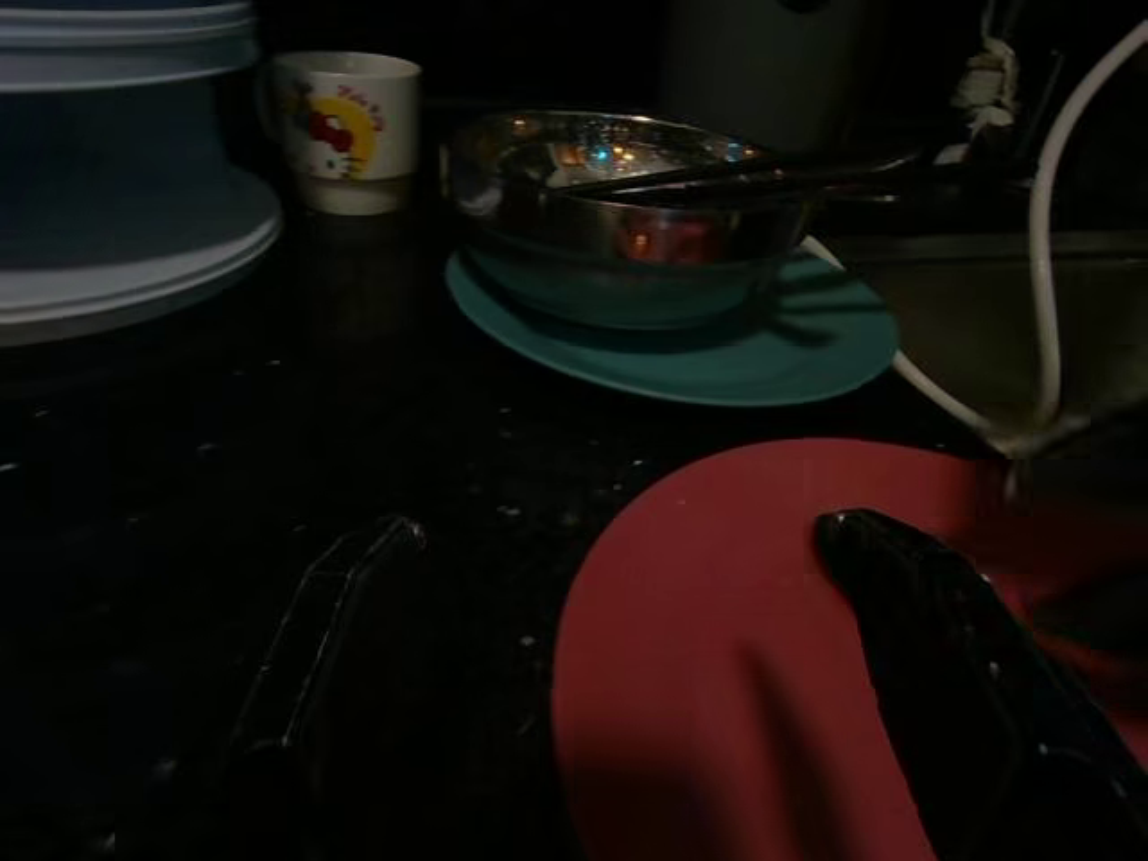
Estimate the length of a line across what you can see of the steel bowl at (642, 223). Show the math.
Actual size ≈ 14.8 cm
Endpoints: (458, 207), (798, 237)
Size in the image = √((798 − 458)² + (237 − 207)²) = 341 px
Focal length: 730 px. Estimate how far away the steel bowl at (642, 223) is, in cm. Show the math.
Distance from the camera = focal length × actual size ÷ size in the image = 730 × 14.8 ÷ 341 = 31.7 cm
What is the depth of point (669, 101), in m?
0.47
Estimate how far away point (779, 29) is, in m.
0.42
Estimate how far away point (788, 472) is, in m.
0.25
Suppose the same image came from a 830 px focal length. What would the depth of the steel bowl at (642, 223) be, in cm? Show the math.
Distance from the camera = focal length × actual size ÷ size in the image = 830 × 14.8 ÷ 341 = 36.0 cm
